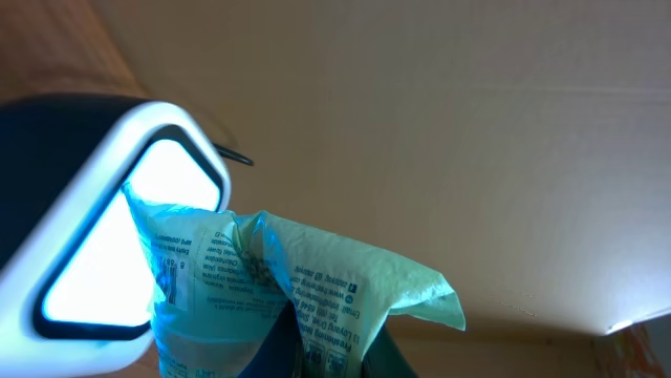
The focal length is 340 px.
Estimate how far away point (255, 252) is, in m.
0.099
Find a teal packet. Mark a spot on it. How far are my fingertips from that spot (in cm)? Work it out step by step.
Where the fingertips would meet: at (331, 313), depth ≈ 9.5 cm
Teal packet: at (234, 263), depth ≈ 10.0 cm
Ahead = object depth - fingertip depth = 10.0 - 9.5 = 0.5 cm
Right of the fingertips ≈ -2.9 cm
Down from the fingertips ≈ -1.3 cm
Straight-line distance = sqrt(ahead^2 + right^2 + down^2) = sqrt(0.5^2 + (-2.9)^2 + (-1.3)^2) = 3.2 cm
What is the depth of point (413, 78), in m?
0.225
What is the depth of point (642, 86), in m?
0.215
